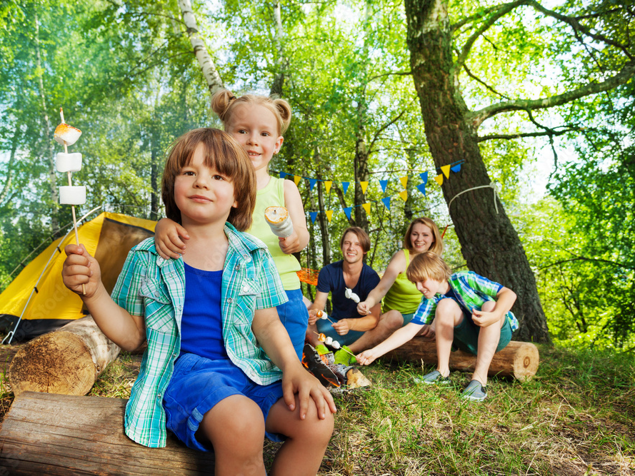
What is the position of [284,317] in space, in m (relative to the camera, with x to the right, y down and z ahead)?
(-0.15, 0.35, 1.74)

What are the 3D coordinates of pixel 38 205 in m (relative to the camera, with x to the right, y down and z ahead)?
(-7.89, -0.93, 10.94)

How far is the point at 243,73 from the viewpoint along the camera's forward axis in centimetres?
903

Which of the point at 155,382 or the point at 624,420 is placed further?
the point at 624,420

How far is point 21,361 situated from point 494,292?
2996mm

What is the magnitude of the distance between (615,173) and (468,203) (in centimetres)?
257

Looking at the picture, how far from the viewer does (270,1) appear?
8.67 m

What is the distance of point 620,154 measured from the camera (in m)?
5.33

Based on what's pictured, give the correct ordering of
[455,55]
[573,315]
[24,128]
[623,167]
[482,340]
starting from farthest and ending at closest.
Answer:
[573,315]
[24,128]
[455,55]
[623,167]
[482,340]

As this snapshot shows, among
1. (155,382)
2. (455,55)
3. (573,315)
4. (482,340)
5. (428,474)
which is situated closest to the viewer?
(155,382)

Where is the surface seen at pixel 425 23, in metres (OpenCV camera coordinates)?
(1.30, -2.60, 4.87)

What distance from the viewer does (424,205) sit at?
1160 centimetres

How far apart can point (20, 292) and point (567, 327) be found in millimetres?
15142

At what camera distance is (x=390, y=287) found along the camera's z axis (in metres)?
3.64

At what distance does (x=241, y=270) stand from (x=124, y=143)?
44.1 ft

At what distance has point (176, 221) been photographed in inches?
57.4

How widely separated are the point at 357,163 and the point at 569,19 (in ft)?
15.2

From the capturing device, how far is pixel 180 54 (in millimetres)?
8718

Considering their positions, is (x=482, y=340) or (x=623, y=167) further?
(x=623, y=167)

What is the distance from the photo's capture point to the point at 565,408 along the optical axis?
2380 millimetres

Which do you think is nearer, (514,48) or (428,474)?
(428,474)

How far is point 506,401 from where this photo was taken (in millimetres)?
2376

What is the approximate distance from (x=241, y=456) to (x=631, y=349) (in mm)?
5365
